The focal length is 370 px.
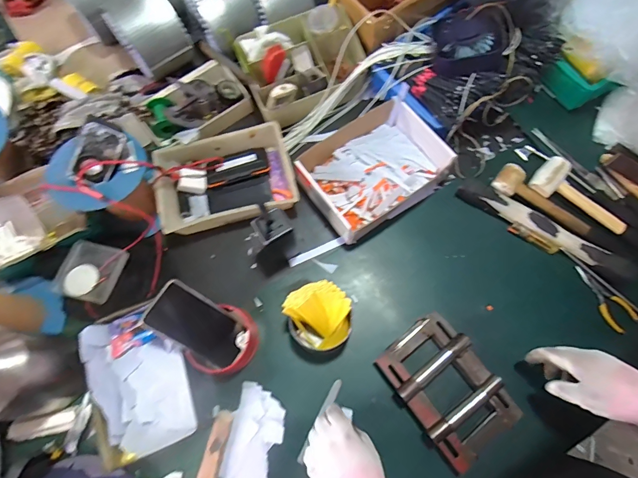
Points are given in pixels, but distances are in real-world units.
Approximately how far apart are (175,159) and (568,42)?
2.596 ft

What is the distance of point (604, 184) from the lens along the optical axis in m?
0.692

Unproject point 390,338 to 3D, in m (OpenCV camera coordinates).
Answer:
(0.125, 0.171, 0.641)

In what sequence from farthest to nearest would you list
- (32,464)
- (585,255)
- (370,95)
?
(370,95) → (585,255) → (32,464)

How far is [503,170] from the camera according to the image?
67.6cm

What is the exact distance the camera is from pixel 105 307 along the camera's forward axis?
0.641 meters

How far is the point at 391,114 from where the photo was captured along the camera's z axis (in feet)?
2.405

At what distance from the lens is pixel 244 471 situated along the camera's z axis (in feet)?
1.856

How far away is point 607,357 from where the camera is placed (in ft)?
1.615

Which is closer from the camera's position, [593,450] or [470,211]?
[470,211]

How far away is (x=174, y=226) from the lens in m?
0.670

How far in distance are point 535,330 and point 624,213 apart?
0.910 feet

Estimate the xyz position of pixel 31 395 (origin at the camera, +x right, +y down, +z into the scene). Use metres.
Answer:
(-0.410, 0.223, 0.538)

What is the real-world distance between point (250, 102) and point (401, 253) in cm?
44.3

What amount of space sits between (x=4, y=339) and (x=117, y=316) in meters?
0.141

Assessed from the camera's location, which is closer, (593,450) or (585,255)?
(585,255)

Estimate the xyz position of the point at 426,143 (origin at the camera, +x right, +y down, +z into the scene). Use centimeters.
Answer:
(21.0, -18.5, 70.9)

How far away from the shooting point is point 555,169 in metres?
0.688

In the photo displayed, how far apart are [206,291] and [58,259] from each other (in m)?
0.274

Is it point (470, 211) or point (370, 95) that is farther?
point (370, 95)

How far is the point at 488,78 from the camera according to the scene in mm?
626

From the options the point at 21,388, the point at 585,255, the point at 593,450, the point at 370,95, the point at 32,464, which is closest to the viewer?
the point at 21,388

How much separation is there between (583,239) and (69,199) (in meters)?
0.861
